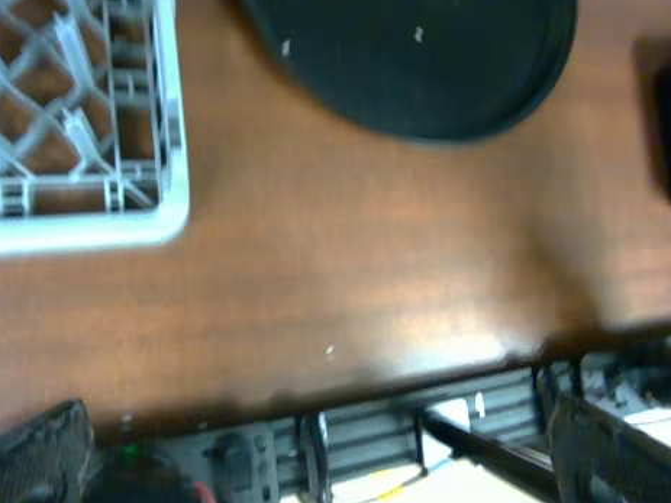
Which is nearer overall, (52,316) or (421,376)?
(52,316)

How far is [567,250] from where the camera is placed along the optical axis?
48.6 centimetres

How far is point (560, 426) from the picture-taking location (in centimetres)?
9.2

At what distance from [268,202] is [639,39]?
1.579 feet

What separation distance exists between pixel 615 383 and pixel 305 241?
328 mm

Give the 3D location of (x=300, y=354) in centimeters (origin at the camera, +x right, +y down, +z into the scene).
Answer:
(-2.8, 8.3, 38.0)

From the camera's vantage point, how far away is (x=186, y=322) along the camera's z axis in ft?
1.151

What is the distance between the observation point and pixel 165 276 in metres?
0.348

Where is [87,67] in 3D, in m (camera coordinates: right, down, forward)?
(-0.172, -0.127, 0.321)

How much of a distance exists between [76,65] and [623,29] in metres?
0.565

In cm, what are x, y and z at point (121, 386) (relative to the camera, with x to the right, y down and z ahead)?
(-15.4, 9.7, 33.1)

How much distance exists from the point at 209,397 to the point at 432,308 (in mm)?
205

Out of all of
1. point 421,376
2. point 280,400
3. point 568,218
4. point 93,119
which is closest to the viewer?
point 93,119

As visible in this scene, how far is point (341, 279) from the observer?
1.303 ft

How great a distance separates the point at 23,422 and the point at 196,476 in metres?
0.121

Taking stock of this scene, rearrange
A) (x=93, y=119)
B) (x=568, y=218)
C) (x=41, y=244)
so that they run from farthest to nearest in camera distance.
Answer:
(x=568, y=218) > (x=93, y=119) > (x=41, y=244)

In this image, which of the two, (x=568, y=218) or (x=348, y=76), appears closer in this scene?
(x=348, y=76)

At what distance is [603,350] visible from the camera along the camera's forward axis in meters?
0.458

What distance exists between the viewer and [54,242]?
0.301m

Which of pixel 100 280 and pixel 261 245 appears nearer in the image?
pixel 100 280

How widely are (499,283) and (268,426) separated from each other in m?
0.252

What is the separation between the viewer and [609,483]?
7.8 cm

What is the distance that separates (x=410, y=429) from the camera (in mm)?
394
